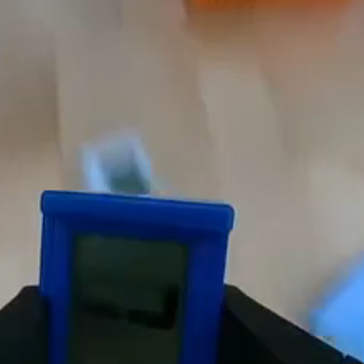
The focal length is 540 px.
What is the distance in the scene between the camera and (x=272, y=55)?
1.303ft

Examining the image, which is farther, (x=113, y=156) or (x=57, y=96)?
(x=57, y=96)

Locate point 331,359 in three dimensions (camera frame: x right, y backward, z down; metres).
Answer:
(0.020, -0.077, 0.024)

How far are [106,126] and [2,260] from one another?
108mm

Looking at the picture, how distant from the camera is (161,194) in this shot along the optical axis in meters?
0.308

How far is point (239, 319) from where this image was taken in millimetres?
90

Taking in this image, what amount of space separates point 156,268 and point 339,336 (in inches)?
7.44

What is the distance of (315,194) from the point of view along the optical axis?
337mm

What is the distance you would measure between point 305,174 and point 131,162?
0.110 m

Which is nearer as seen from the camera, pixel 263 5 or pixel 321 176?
pixel 321 176

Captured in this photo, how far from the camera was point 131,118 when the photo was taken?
33.4cm

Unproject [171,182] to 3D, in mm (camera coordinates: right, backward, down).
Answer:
(-8, -315, 1)

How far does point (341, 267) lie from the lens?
1.026ft

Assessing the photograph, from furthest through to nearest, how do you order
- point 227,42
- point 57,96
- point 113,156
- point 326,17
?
point 326,17, point 227,42, point 57,96, point 113,156

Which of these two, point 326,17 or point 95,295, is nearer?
point 95,295

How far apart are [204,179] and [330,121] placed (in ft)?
0.341

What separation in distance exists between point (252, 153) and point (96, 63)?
115 millimetres

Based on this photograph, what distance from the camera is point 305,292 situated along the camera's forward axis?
11.73 inches

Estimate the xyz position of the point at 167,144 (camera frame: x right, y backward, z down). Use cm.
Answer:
(-1.0, -32.9, -2.2)

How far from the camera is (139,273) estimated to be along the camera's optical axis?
94 mm

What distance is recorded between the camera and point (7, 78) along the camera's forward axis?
32.7cm

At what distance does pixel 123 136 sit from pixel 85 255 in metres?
0.235

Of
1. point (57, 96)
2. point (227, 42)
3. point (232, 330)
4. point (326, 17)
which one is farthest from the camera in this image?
point (326, 17)
